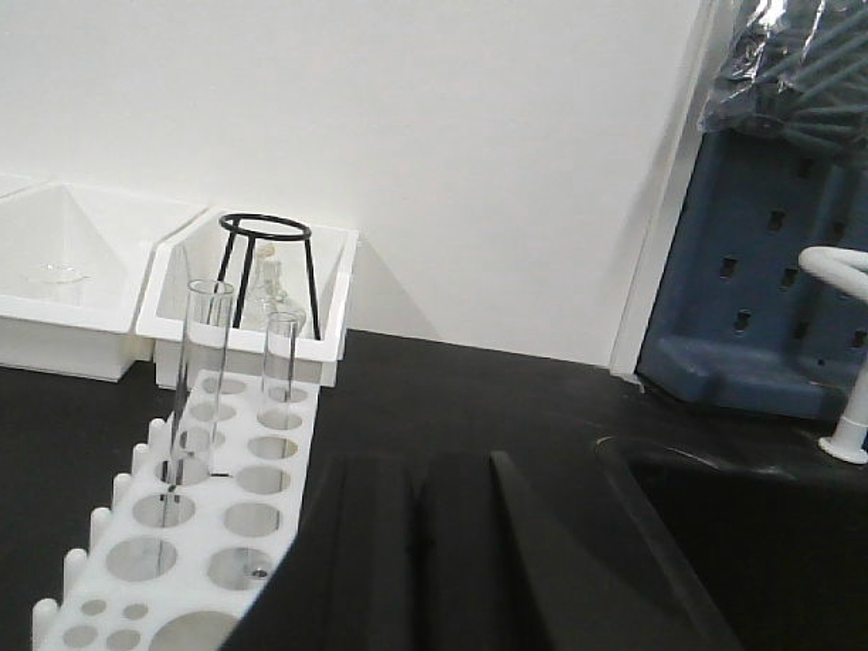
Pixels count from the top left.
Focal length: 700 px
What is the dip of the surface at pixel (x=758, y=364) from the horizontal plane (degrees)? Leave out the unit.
7
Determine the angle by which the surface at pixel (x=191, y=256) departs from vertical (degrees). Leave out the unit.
3
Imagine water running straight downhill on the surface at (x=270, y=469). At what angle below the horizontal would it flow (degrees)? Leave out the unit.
2
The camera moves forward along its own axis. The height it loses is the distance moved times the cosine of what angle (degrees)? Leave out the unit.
72
